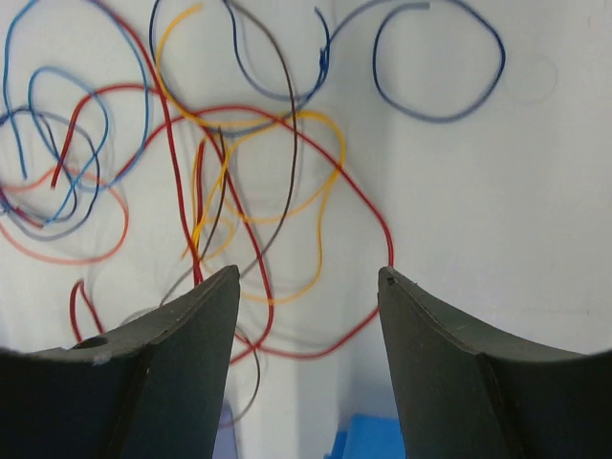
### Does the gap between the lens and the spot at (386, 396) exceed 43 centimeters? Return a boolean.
false

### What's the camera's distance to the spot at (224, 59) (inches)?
Around 9.5 inches.

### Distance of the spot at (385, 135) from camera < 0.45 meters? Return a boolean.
true

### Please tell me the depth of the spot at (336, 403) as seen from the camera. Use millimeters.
Its depth is about 290 millimeters.

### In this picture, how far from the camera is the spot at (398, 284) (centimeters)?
11.9 centimeters from the camera.

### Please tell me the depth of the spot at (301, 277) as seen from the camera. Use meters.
Depth: 0.269 meters.

